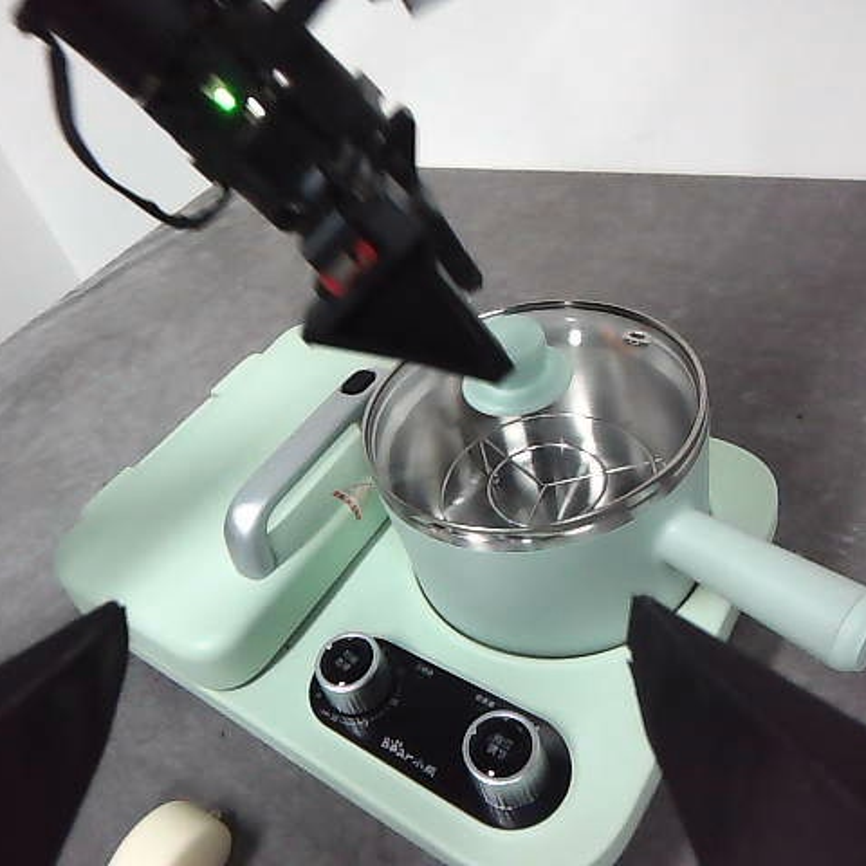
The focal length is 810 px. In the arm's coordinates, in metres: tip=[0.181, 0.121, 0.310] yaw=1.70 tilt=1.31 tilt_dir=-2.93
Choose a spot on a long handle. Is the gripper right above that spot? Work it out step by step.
Long handle: pixel (829, 614)
Where the gripper would land: below the image
Gap right in the image: about 0.111 m
Gap up in the image: about 0.109 m
Image right, in the arm's axes = (cos(yaw), sin(yaw)) = (cos(1.70), sin(1.70)) = (-0.129, 0.992)
Image up, in the arm's axes = (-sin(yaw), cos(yaw)) = (-0.992, -0.129)
Move = gap right * image right + gap up * image up = 0.111 * (-0.129, 0.992) + 0.109 * (-0.992, -0.129) = (-0.122, 0.096) m
New position = tip + move = (0.181, 0.121) + (-0.122, 0.096) = (0.059, 0.217) m
Distance to move = sqrt((-0.122)^2 + 0.096^2) = 0.155 m
Lined up (within 0.02 m)? 0.155 >= 0.02, so no
